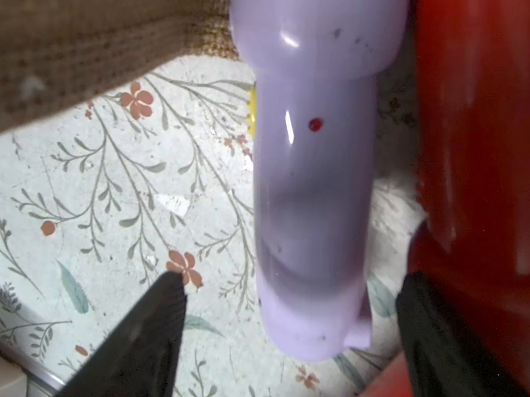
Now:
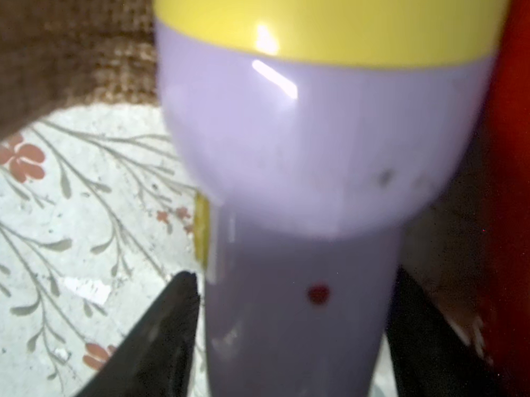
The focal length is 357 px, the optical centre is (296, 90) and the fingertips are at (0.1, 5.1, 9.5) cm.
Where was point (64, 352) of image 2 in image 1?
[153, 258]
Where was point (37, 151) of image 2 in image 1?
[149, 96]
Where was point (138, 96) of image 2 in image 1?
[225, 52]
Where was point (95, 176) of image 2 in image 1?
[184, 112]
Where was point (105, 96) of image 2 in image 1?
[207, 50]
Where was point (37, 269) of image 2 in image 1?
[141, 187]
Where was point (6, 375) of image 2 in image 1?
[110, 280]
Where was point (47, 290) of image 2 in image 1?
[145, 205]
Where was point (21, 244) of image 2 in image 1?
[131, 168]
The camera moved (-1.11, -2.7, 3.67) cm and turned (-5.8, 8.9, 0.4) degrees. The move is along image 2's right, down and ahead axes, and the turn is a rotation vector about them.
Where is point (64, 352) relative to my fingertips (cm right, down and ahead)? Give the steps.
Same point in image 1: (153, 258)
Lens distortion: small
Without the rotation = (153, 258) rotated by (5.8, -8.9, -0.4) degrees = (93, 228)
Parallax in y = 228 - 352 = -124 px
Pixels from centre = 228 - 90 = 138 px
Depth = (focal length · move down - pixels from centre · move ahead) / parallax = (357 · (-2.7) - 138 · 3.67) / (-124) = (-963.9 - 506.46) / (-124) = -1470.36 / (-124) = 11.9 cm
Right of the camera ≈ -7.7 cm
Down from the camera ≈ 8.2 cm
Offset = (right, down, depth) - fingertips = (-7.7, 8.2, 11.9) - (0.1, 5.1, 9.5) = (-7.8, 3.1, 2.4) cm
Is that point where the fingertips would close? no
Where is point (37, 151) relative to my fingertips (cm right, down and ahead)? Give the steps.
Same point in image 1: (149, 96)
Lens distortion: small
Without the rotation = (149, 96) rotated by (5.8, -8.9, -0.4) degrees = (78, 60)
Parallax in y = 60 - 151 = -91 px
Pixels from centre = 60 - 90 = -30 px
Depth = (focal length · move down - pixels from centre · move ahead) / parallax = (357 · (-2.7) - (-30) · 3.67) / (-91) = (-963.9 - (-110.1)) / (-91) = -853.8 / (-91) = 9.4 cm
Right of the camera = (x - centre x) · depth / focal length = (37 - 296) · 9.4 / 357 = -6.8 cm
Down from the camera = (y - centre y) · depth / focal length = (151 - 90) · 9.4 / 357 = 1.6 cm
Offset = (right, down, depth) - fingertips = (-6.8, 1.6, 9.4) - (0.1, 5.1, 9.5) = (-6.9, -3.5, -0.1) cm
Is that point where the fingertips would close? no
